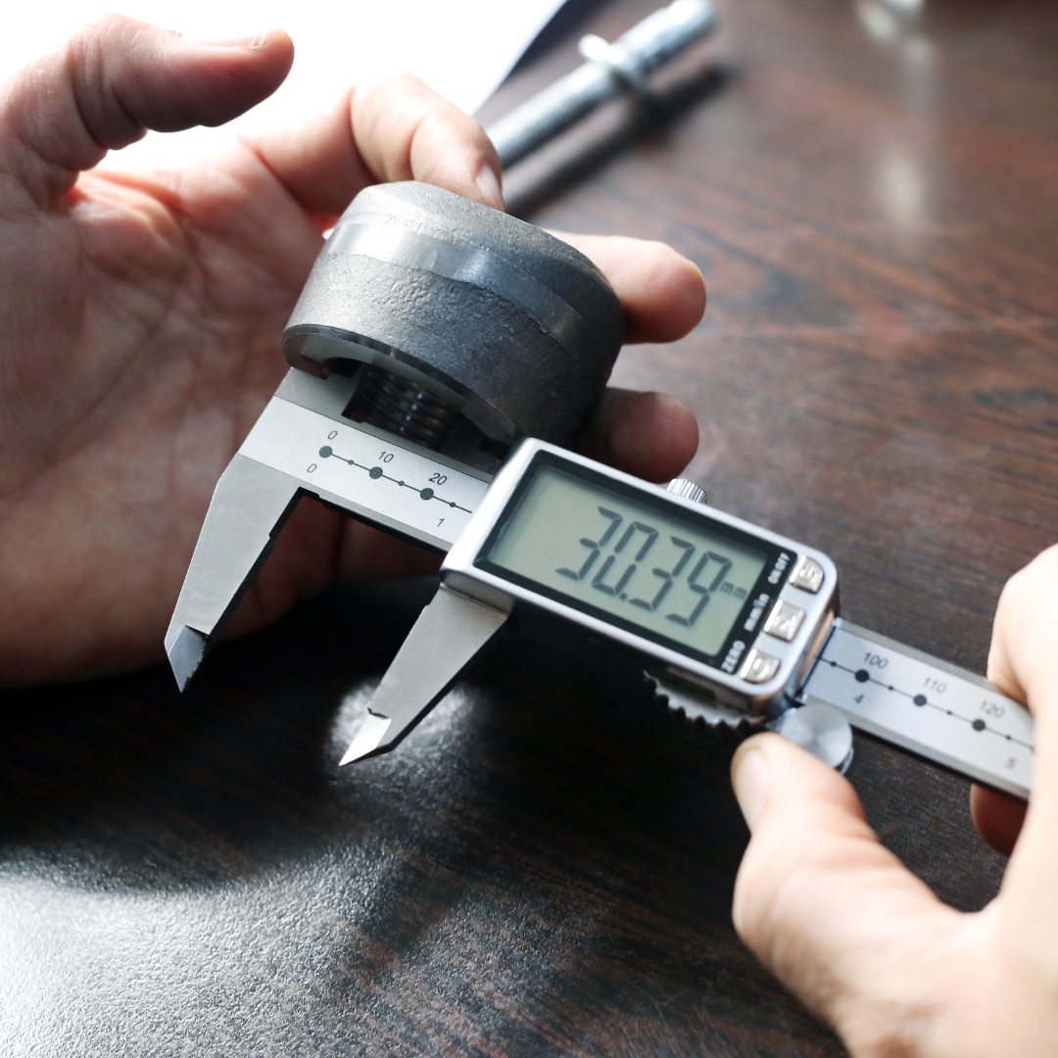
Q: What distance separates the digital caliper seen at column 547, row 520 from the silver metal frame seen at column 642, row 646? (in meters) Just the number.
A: 0.028
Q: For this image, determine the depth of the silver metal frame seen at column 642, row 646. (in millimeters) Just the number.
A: 248
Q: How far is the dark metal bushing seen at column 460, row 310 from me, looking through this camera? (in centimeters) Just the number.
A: 25.8
